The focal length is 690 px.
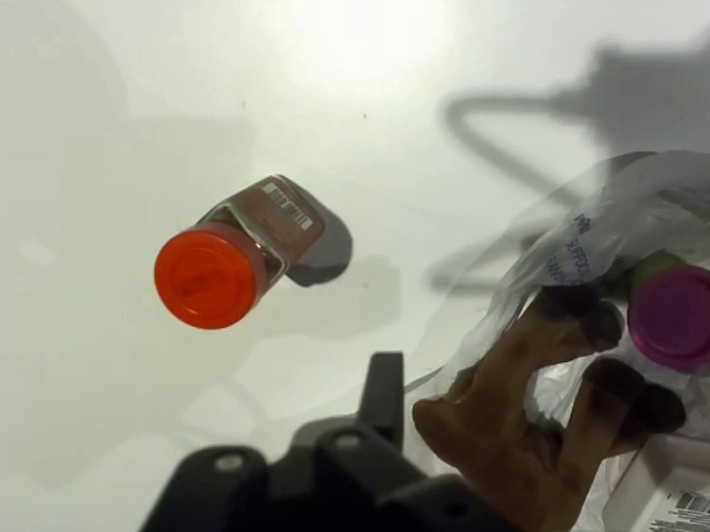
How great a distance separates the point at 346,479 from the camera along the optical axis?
0.356 ft

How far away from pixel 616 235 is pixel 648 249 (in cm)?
4.4

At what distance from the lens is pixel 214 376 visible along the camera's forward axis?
44.3cm

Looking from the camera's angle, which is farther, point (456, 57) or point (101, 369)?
point (101, 369)

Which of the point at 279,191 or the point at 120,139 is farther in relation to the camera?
the point at 120,139

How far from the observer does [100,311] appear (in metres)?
0.445

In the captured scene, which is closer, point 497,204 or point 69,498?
point 497,204

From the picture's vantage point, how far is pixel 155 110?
397 millimetres

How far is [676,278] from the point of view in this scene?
0.313m

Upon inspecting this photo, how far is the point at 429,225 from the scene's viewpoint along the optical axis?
1.257 feet

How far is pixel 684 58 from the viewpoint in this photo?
1.083 feet

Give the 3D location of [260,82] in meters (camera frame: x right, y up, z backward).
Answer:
(-0.049, 0.097, -0.380)

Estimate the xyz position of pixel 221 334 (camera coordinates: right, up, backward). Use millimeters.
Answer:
(-79, -41, -432)

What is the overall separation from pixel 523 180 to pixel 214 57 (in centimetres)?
17.5

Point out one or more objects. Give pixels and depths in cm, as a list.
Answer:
- white container (675, 473): 34.0 cm

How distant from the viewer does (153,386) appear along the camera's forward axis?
454mm

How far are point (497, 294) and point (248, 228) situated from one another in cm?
13.1

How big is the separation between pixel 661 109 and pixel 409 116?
0.129 m
